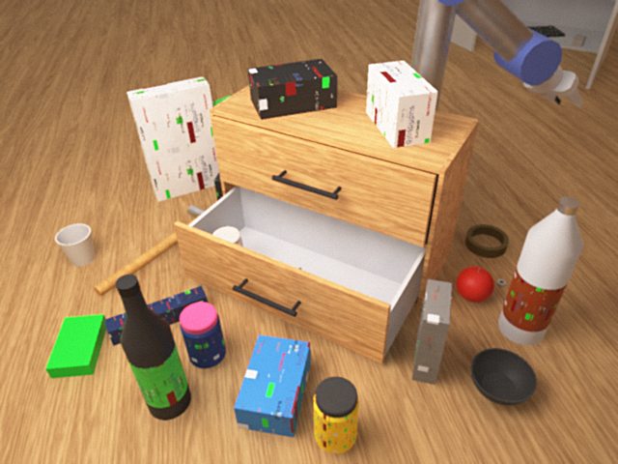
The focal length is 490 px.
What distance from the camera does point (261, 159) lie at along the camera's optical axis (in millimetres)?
1006

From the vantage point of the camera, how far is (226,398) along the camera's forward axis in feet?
2.891

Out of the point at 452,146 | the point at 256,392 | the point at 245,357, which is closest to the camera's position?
the point at 256,392

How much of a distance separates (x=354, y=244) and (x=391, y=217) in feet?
0.577

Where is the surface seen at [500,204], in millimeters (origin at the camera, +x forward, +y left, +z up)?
(1309, -510, 73)

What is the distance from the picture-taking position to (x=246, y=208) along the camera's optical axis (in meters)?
1.198

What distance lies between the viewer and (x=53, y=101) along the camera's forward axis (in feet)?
6.164

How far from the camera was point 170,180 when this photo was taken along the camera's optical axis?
4.369 feet

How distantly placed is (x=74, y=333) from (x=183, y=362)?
225 mm

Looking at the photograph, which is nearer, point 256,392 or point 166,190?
point 256,392

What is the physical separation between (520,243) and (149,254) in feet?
2.908

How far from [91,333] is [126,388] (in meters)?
0.142

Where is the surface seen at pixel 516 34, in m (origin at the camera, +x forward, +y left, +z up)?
(0.996, -0.419, 0.400)

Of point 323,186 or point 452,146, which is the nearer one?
point 452,146

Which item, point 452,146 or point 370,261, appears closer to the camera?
point 452,146

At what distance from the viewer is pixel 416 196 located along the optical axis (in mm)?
863

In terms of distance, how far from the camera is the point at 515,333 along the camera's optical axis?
37.41 inches

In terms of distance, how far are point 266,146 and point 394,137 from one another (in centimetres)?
26.1

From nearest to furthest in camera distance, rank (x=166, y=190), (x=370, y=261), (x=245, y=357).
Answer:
1. (x=245, y=357)
2. (x=370, y=261)
3. (x=166, y=190)

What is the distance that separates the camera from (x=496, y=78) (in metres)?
1.947

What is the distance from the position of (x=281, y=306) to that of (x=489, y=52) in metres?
1.769

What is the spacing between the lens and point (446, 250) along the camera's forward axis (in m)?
1.113

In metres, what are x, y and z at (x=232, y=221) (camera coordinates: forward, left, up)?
(1.184, 0.185, 0.024)
